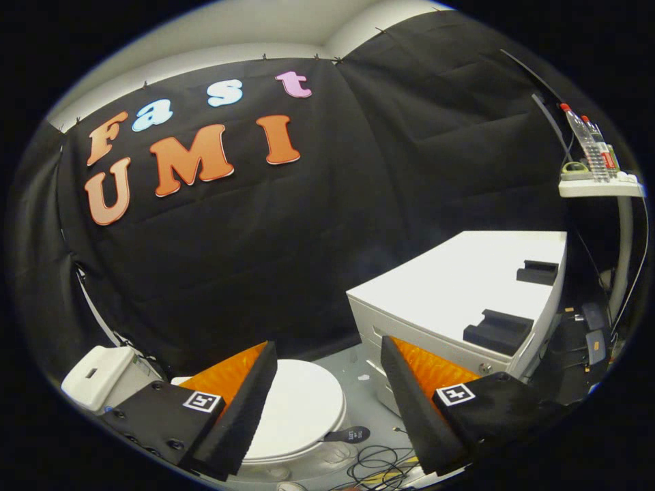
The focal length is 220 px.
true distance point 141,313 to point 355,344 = 131.1 centimeters.
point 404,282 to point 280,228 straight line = 72.9 centimeters.
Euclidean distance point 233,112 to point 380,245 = 118.2 centimeters.
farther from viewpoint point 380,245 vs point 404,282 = Point 380,245.
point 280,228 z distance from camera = 105.5 centimeters.
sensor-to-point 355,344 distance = 127.5 centimeters.
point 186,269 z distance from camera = 90.7 centimeters.
